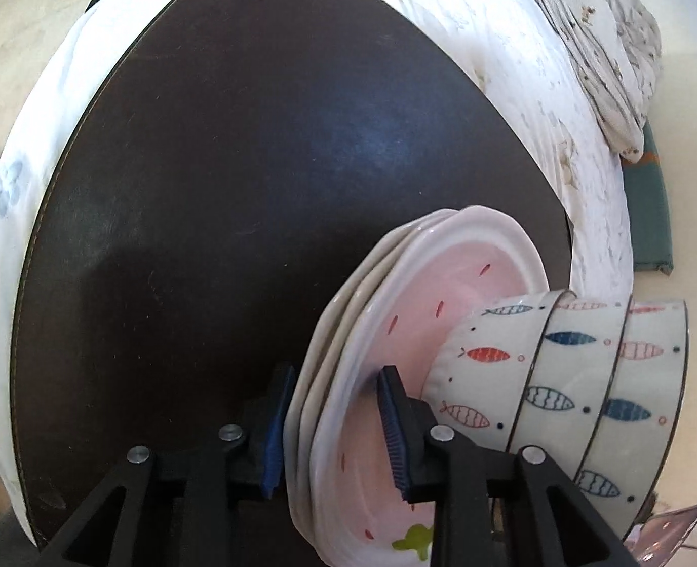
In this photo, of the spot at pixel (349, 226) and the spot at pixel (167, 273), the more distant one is the spot at pixel (349, 226).
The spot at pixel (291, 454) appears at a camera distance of 9 centimetres.
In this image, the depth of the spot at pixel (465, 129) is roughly 19 centimetres.
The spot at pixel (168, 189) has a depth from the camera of 9 centimetres.
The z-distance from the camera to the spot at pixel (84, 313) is 7 centimetres.
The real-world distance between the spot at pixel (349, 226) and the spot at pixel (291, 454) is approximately 9 centimetres.
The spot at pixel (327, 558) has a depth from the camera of 9 centimetres.
